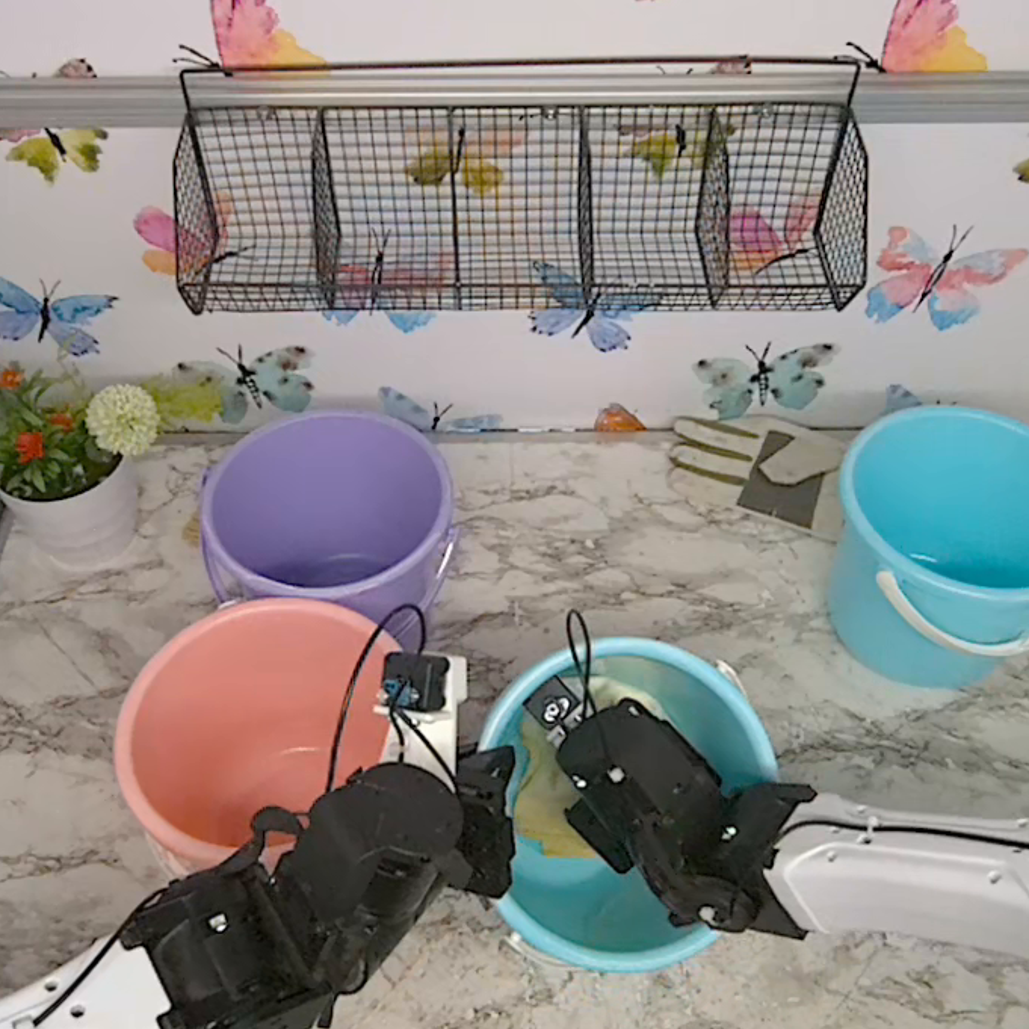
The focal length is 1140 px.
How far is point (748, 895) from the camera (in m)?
0.64
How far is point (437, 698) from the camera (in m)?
0.64
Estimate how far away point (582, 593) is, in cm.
110.9
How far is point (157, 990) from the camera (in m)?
0.52
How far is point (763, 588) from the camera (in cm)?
111.0
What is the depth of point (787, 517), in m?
1.16
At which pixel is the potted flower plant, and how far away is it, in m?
(58, 463), 1.020 m
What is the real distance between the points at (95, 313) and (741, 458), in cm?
68.2
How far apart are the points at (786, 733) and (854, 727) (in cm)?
6.2
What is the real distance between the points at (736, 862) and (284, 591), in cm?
41.5
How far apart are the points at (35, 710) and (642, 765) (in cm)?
60.9
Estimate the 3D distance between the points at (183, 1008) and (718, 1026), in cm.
47.8
